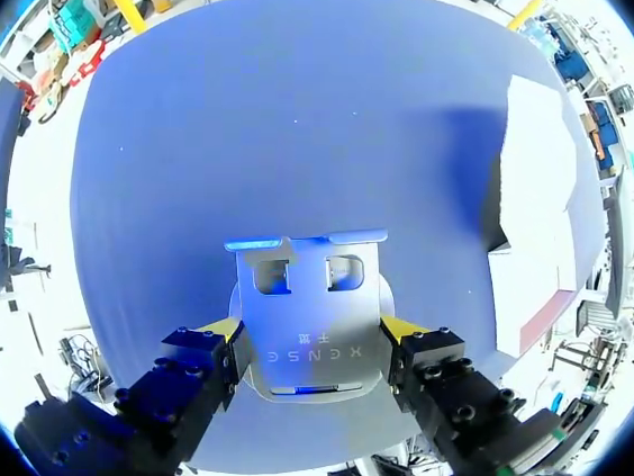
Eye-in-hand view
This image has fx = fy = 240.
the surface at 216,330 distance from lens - 9cm.
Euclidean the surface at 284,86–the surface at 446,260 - 25cm.
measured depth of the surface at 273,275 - 10cm.
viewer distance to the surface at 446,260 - 22cm.
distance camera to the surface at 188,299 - 20cm.
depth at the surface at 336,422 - 21cm.
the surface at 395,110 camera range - 22cm.
